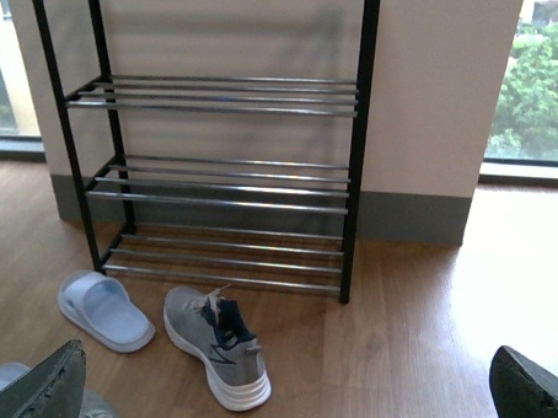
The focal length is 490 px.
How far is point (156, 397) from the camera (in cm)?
76.9
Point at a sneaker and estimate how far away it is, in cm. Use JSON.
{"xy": [205, 327], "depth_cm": 76.2}
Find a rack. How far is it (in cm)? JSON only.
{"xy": [255, 245], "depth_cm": 115.0}
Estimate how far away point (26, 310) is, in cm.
94.6
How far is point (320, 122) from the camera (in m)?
1.019
